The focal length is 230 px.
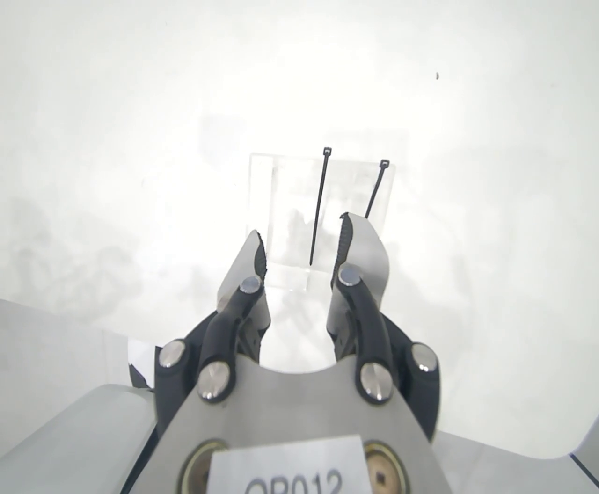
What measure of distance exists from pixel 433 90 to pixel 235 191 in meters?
0.17

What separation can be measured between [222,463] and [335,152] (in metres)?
0.17

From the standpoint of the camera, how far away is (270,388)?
0.221ft

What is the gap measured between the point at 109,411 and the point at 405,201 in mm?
557

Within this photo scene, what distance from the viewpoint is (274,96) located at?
16.6 cm

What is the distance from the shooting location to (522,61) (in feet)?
0.44

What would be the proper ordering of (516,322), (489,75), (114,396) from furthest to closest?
(114,396), (516,322), (489,75)

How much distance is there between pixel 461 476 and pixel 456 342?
5.062 ft

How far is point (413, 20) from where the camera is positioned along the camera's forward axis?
14.1 cm

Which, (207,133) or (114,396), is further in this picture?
(114,396)

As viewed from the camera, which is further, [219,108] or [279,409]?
[219,108]

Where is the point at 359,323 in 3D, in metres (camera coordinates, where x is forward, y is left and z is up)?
(0.074, -0.020, -0.031)

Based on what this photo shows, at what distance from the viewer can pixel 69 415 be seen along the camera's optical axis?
341 millimetres

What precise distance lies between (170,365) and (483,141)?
21.5 cm

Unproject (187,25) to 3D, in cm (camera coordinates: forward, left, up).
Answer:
(16.6, 9.3, 16.9)

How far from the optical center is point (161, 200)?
0.658 feet

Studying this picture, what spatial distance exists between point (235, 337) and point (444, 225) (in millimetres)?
164

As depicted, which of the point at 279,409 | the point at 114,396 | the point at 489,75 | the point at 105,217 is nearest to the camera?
the point at 279,409

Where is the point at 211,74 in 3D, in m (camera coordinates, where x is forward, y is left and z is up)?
(0.171, 0.075, 0.133)

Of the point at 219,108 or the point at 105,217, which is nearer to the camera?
the point at 219,108

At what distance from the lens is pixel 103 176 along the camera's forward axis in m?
0.21

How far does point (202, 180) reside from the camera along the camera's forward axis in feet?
0.62

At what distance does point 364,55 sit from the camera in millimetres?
150
